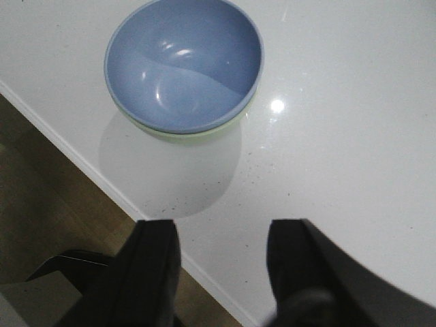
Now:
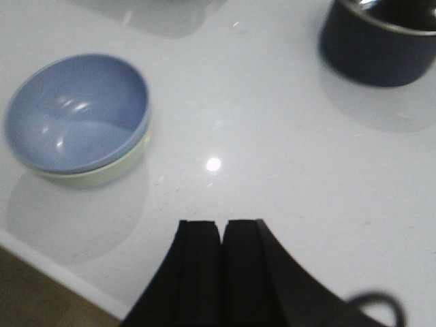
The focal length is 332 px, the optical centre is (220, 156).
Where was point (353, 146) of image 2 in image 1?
out of view
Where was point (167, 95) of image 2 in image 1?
[273, 48]
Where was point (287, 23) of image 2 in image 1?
out of view
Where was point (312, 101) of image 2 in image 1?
out of view
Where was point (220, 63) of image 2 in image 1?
[340, 17]
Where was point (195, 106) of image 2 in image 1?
[303, 68]
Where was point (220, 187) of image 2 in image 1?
[319, 170]
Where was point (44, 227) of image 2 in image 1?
[136, 176]
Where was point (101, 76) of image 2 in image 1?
[211, 22]
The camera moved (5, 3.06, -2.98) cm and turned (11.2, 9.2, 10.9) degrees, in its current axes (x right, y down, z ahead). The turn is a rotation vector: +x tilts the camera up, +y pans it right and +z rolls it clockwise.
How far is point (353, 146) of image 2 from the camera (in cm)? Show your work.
In image 1: out of view, so can't triangulate
Depth by eye ≈ 38.9 cm
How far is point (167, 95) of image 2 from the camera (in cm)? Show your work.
In image 1: (273, 48)
Lens distortion: small
Corrected for the turn = (273, 48) rotated by (-11.2, -9.2, -10.9) degrees = (204, 114)
Parallax in x = 204 − 167 = 37 px
Pixels from centre = 204 − 220 = -16 px
Depth = (focal length × move right − pixels from centre × move ahead) ÷ parallax = (332 × 5 − (-16) × (-2.98)) ÷ 37 = (1660 − 47.68) ÷ 37 = 1612.32 ÷ 37 = 43.6 cm
